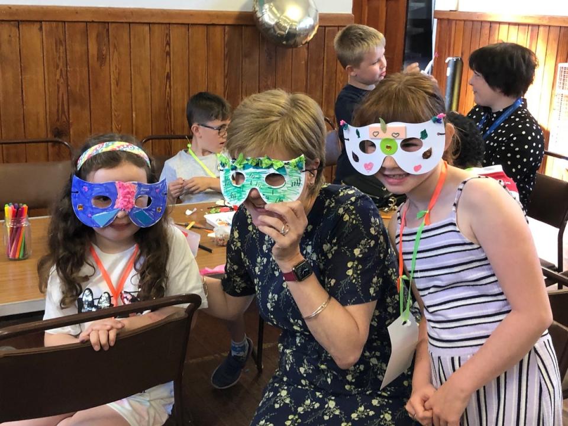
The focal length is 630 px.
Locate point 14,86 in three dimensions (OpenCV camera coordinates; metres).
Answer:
(-1.64, -0.77, 3.85)

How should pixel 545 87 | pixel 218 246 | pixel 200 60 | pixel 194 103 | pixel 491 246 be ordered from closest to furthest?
pixel 491 246, pixel 218 246, pixel 194 103, pixel 200 60, pixel 545 87

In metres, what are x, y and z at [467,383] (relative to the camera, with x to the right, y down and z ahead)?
(0.39, 0.36, 1.35)

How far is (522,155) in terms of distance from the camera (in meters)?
2.74

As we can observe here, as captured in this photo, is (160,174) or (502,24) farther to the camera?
(502,24)

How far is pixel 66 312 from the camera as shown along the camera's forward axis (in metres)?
1.72

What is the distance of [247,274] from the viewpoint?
1.73 m

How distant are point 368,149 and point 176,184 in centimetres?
158

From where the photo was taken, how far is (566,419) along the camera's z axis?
255 cm

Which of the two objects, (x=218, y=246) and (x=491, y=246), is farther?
(x=218, y=246)

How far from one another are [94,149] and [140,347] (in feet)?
1.95

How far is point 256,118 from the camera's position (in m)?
1.44

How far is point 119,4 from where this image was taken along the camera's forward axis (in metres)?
3.99

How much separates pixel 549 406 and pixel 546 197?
187 cm

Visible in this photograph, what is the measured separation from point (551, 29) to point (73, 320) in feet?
17.9

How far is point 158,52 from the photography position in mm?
4188

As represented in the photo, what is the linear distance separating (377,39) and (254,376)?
2.00 metres

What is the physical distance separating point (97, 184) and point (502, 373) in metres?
1.09

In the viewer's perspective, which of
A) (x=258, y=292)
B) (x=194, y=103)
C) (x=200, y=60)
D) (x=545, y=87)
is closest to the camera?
(x=258, y=292)

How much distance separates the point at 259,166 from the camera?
139 cm

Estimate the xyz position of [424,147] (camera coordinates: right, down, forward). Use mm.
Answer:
(308, -143, 1387)

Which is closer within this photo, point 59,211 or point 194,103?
point 59,211

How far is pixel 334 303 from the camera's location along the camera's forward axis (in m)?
1.39
